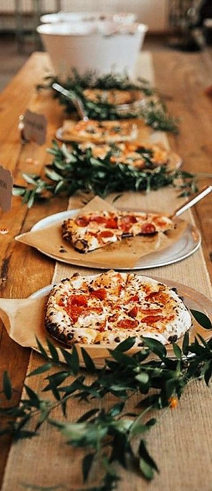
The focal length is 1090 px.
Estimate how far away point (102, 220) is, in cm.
234.3
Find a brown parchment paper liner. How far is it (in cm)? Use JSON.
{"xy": [106, 252], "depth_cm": 221.7}
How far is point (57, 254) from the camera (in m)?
2.205
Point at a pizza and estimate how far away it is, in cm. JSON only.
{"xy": [115, 310], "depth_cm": 191.6}
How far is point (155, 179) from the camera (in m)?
2.658
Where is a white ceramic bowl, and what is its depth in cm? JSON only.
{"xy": [92, 45], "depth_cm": 368.0}
